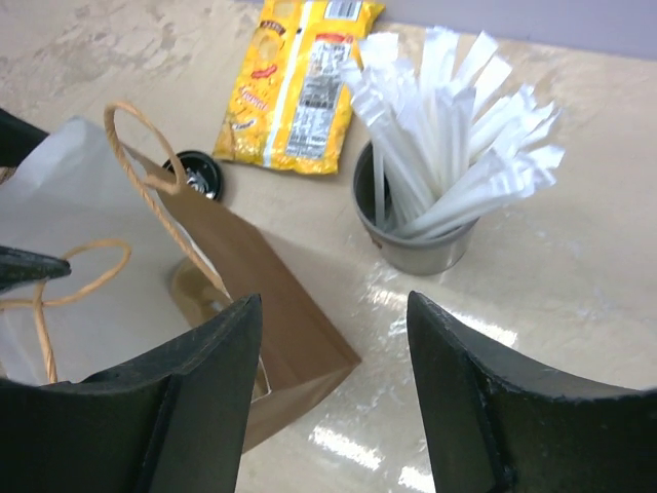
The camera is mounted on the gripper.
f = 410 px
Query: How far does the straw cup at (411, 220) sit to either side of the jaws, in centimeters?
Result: 6.7 cm to the right, approximately.
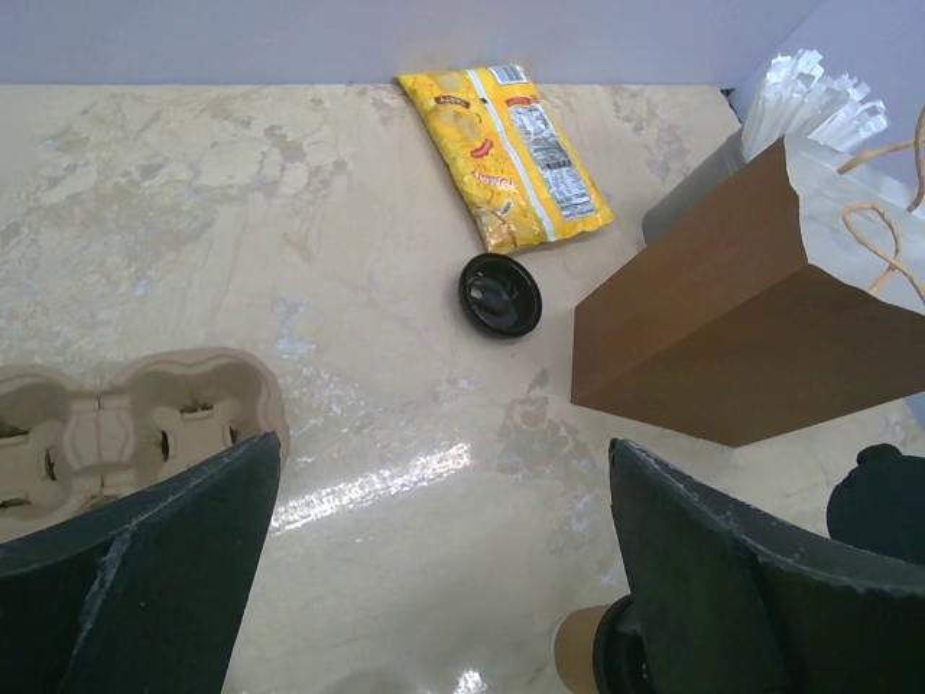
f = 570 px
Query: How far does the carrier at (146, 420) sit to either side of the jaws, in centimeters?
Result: 20.6 cm to the left, approximately.
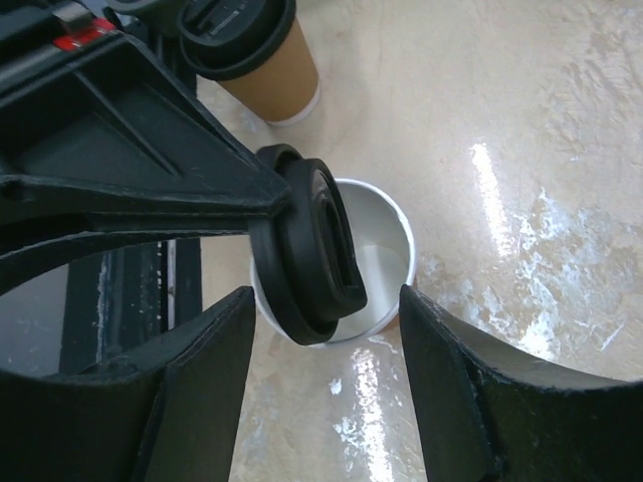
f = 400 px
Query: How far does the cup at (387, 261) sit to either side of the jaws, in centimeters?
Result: 4.2 cm to the right, approximately.
